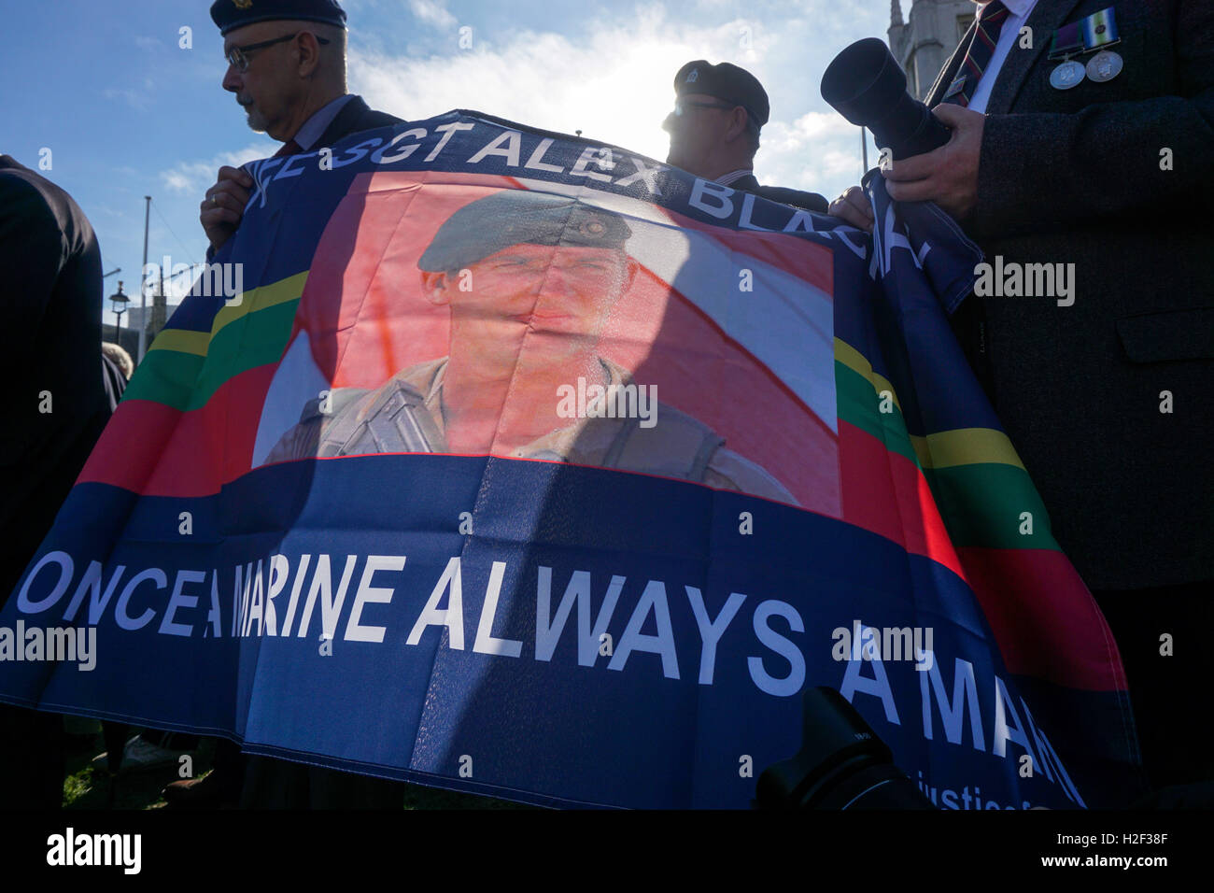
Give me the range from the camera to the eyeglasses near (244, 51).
It's 1.34 metres away.
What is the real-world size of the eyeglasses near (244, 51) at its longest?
Around 0.14 metres long.
